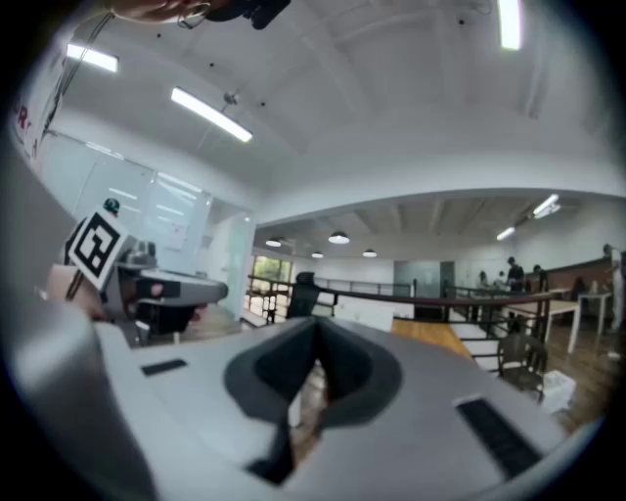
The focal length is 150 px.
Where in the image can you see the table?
(430,339)

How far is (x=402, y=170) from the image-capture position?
5.193 feet

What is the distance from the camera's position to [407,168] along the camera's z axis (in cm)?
155.1

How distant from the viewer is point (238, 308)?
267.2cm

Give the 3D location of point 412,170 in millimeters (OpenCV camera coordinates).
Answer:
(1191, -941, 1508)

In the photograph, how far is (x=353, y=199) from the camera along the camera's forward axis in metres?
1.896

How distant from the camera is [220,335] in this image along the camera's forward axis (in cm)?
191.0

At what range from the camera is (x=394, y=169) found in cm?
164.9

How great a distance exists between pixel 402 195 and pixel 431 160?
0.635 metres

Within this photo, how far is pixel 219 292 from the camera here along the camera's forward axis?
0.518 ft

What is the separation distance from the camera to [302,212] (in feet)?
7.898

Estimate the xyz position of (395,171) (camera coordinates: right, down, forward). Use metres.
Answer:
(1.024, -0.964, 1.633)
